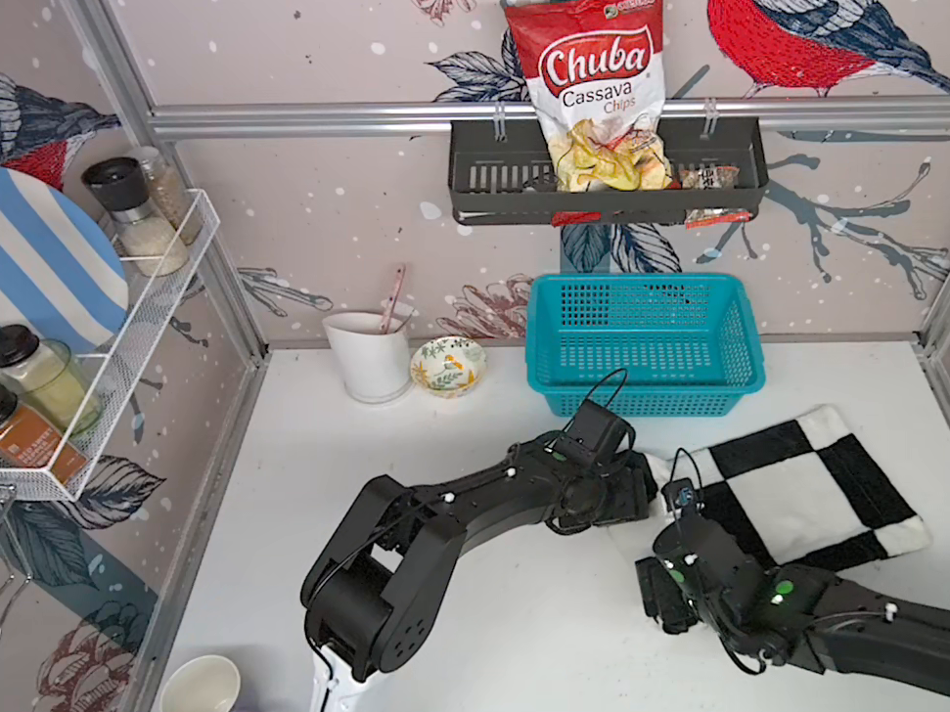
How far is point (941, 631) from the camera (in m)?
0.52
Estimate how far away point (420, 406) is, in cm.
115.4
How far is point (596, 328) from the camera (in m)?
1.25
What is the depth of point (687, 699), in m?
0.85
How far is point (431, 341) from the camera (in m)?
1.17
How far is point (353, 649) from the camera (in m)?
0.55
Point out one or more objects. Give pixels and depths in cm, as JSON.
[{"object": "small floral ceramic bowl", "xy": [449, 368], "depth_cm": 119.3}, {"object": "white mug with straw", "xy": [370, 346], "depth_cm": 106.2}, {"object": "purple white cup", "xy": [207, 686], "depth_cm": 77.8}]
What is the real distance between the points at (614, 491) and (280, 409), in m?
0.59
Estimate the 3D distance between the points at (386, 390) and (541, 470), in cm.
50.6
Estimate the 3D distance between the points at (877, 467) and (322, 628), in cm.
81.3
